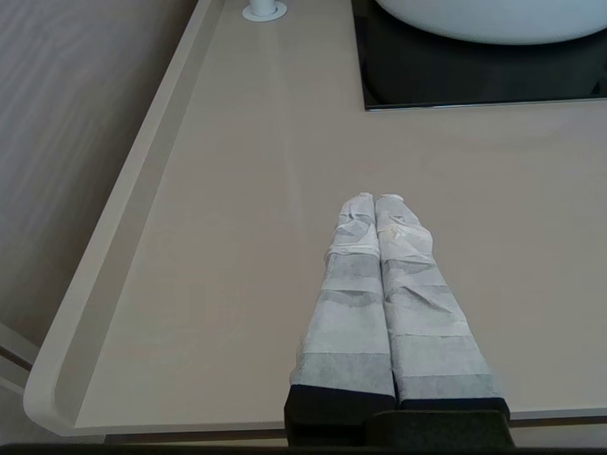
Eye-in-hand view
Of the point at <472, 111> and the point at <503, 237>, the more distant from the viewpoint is the point at <472, 111>.
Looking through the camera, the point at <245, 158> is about 36.3 cm away.
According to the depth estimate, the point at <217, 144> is 37.8 cm from the camera.
